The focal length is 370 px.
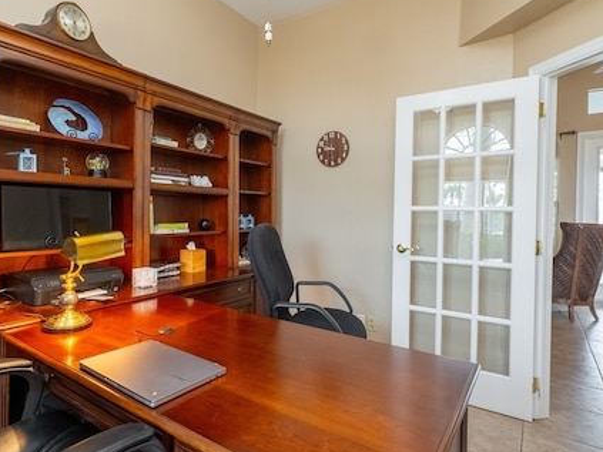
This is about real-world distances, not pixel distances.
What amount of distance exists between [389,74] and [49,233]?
9.01 feet

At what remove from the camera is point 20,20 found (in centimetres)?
180

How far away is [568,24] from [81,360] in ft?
9.57

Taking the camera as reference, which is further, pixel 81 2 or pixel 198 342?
pixel 81 2

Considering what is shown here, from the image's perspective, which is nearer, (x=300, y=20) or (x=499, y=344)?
(x=499, y=344)

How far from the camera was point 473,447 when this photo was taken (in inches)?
85.8

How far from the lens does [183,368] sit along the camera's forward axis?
1.08 metres

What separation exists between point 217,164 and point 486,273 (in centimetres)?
212

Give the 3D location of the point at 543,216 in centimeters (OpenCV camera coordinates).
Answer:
(147, -7, 246)

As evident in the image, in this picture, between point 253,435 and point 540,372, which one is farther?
point 540,372

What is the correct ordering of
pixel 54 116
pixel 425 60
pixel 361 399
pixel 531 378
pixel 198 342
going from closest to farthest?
pixel 361 399 < pixel 198 342 < pixel 54 116 < pixel 531 378 < pixel 425 60

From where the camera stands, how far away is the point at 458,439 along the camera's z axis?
121 centimetres

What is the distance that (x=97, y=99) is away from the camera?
2166 mm

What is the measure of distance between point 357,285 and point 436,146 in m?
1.31

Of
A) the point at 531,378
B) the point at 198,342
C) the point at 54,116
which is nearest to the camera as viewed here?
the point at 198,342

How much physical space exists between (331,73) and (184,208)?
179 centimetres

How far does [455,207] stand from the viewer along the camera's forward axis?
2674 mm

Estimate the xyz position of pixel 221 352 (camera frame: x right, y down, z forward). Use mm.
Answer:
(-281, 431, 1238)

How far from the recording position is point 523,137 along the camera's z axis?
2425 millimetres

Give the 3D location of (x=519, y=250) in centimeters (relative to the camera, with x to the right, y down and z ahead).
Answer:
(133, 14, 246)

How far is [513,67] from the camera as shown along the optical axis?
8.79ft

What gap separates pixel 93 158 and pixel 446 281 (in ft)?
8.30

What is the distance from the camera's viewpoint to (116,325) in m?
1.45
